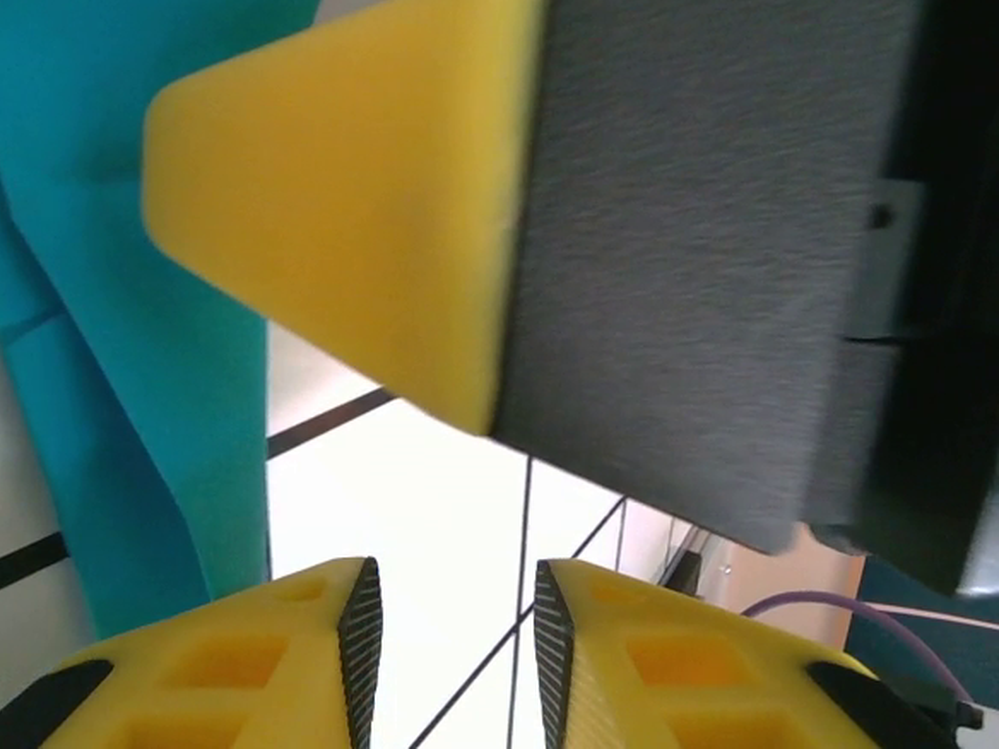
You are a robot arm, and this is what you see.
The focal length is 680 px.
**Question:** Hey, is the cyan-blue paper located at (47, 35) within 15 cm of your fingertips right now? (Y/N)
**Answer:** Y

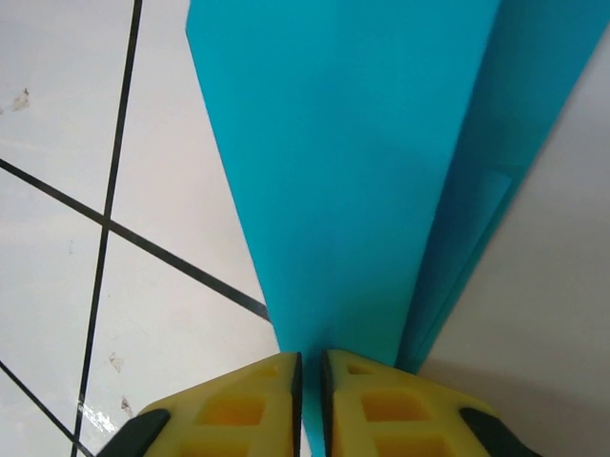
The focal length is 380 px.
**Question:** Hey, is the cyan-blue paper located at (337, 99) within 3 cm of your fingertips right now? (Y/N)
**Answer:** N

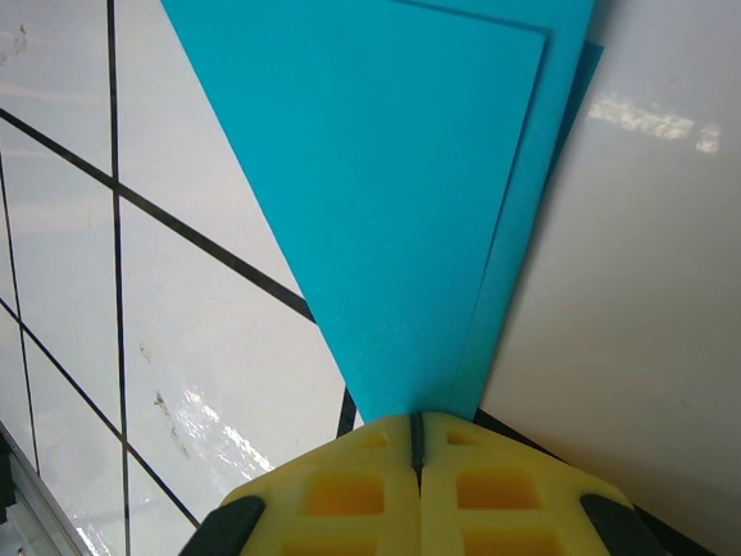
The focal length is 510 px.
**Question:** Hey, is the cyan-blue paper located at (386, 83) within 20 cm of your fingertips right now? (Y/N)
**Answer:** Y

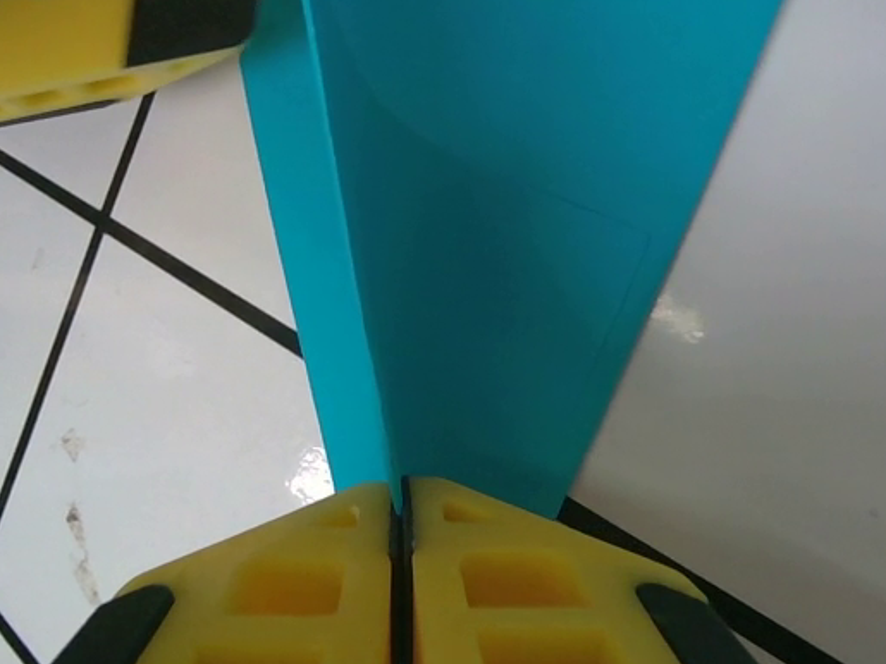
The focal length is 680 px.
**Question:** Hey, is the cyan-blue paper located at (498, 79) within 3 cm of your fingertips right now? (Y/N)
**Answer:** N

